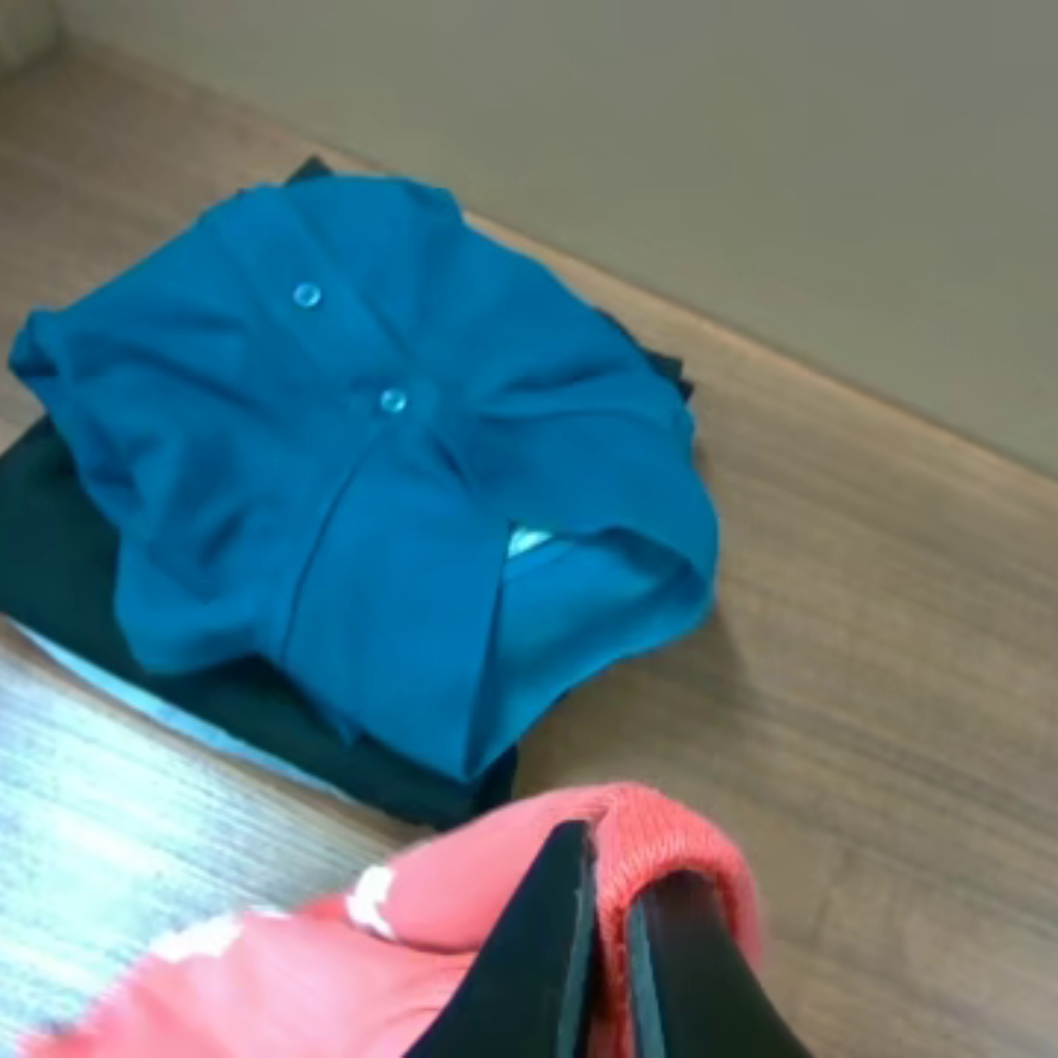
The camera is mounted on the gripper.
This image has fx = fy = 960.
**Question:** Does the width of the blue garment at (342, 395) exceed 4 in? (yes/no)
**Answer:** Yes

